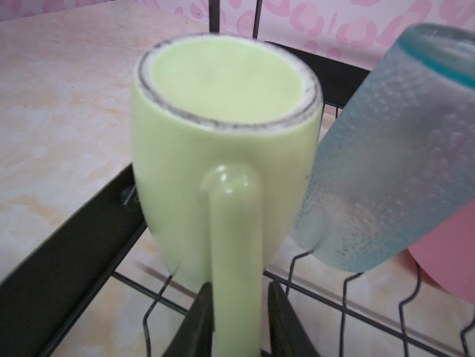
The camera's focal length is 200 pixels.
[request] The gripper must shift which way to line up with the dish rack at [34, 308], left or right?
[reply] Left.
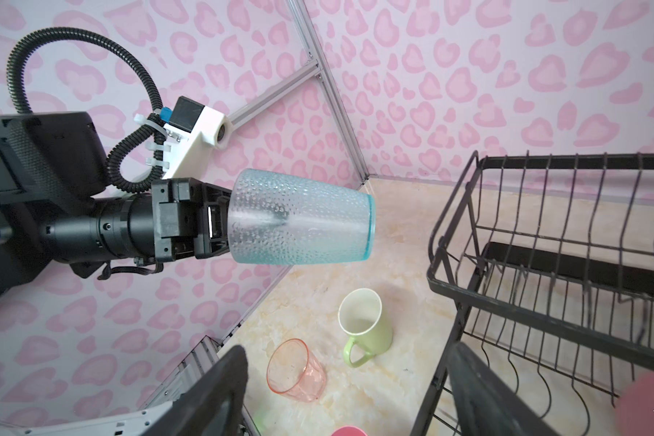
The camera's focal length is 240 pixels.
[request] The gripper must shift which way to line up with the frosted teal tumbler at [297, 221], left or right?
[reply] Left.
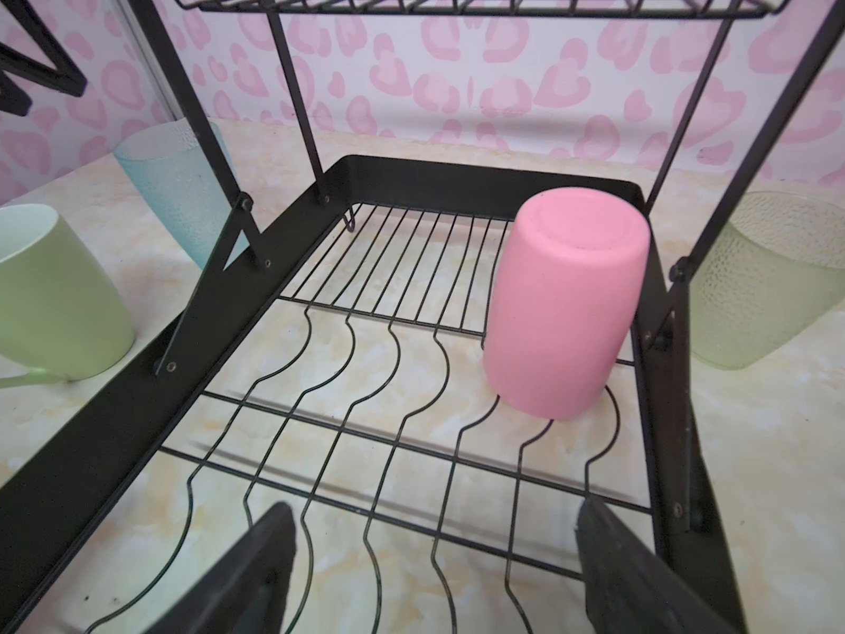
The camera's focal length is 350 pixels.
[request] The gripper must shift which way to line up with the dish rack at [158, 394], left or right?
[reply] Left.
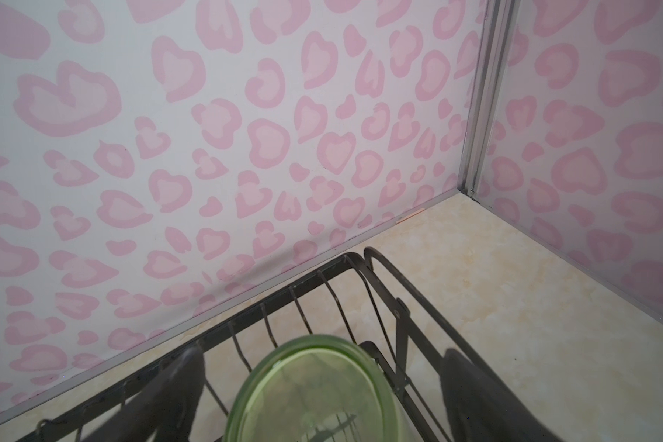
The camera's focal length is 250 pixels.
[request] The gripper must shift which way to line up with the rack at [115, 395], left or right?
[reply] Left.
